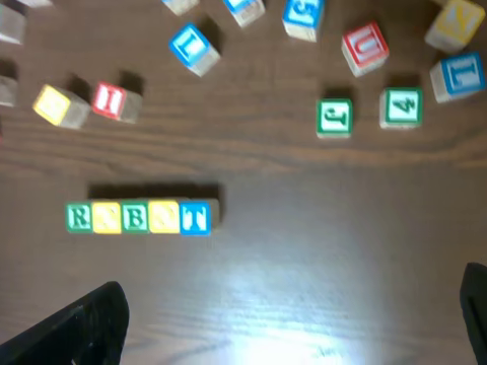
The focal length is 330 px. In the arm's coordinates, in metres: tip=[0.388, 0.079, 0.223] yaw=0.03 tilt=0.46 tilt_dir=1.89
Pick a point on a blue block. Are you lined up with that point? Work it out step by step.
Blue block: pixel (190, 45)
Where the gripper would land: (316, 218)
Offset right in the picture ≈ -0.115 m
Offset up in the picture ≈ 0.162 m
Picture right, in the arm's axes = (cos(yaw), sin(yaw)) = (cos(0.03), sin(0.03)) = (1.000, 0.030)
Picture up, in the arm's axes = (-sin(yaw), cos(yaw)) = (-0.030, 1.000)
Move = offset right × picture right + offset up × picture up = -0.115 × (1.000, 0.030) + 0.162 × (-0.030, 1.000) = (-0.120, 0.159) m
Goal = tip + move = (0.388, 0.079) + (-0.120, 0.159) = (0.268, 0.238) m
Length of the move = √((-0.120)² + 0.159²) = 0.199 m
Lined up (within 0.02 m)? 0.199 ≥ 0.02, so no
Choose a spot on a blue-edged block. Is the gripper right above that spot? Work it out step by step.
Blue-edged block: pixel (195, 208)
Where the gripper would land: (316, 218)
Offset right in the picture ≈ -0.112 m
Offset up in the picture ≈ 0.010 m
Picture right, in the arm's axes = (cos(yaw), sin(yaw)) = (cos(0.03), sin(0.03)) = (1.000, 0.030)
Picture up, in the arm's axes = (-sin(yaw), cos(yaw)) = (-0.030, 1.000)
Move = offset right × picture right + offset up × picture up = -0.112 × (1.000, 0.030) + 0.010 × (-0.030, 1.000) = (-0.112, 0.007) m
Goal = tip + move = (0.388, 0.079) + (-0.112, 0.007) = (0.276, 0.086) m
Length of the move = √((-0.112)² + 0.007²) = 0.112 m
Lined up (within 0.02 m)? 0.112 ≥ 0.02, so no
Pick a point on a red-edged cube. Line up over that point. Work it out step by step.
Red-edged cube: pixel (365, 51)
Where the gripper would land: (316, 218)
Offset right in the picture ≈ 0.042 m
Offset up in the picture ≈ 0.149 m
Picture right, in the arm's axes = (cos(yaw), sin(yaw)) = (cos(0.03), sin(0.03)) = (1.000, 0.030)
Picture up, in the arm's axes = (-sin(yaw), cos(yaw)) = (-0.030, 1.000)
Move = offset right × picture right + offset up × picture up = 0.042 × (1.000, 0.030) + 0.149 × (-0.030, 1.000) = (0.038, 0.150) m
Goal = tip + move = (0.388, 0.079) + (0.038, 0.150) = (0.426, 0.229) m
Length of the move = √(0.038² + 0.150²) = 0.155 m
Lined up to begin with (within 0.02 m)? 0.155 ≥ 0.02, so no
